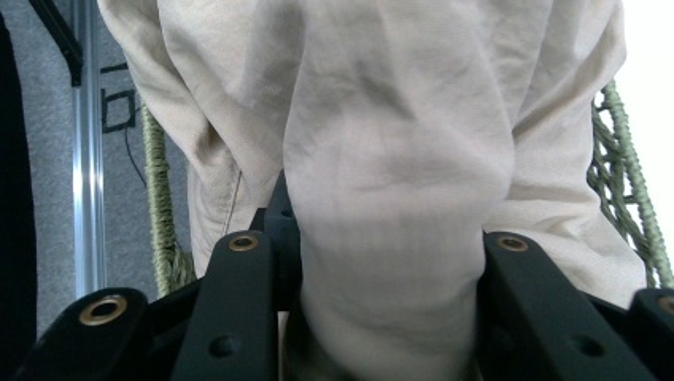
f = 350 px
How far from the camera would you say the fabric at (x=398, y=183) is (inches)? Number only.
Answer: 2.5
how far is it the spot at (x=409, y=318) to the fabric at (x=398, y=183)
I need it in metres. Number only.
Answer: 0.027
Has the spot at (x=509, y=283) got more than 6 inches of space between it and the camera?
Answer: No
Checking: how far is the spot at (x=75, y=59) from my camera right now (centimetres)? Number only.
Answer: 105.0
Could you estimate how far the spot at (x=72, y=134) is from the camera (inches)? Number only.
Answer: 40.2
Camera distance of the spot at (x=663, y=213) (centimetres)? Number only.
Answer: 27.3
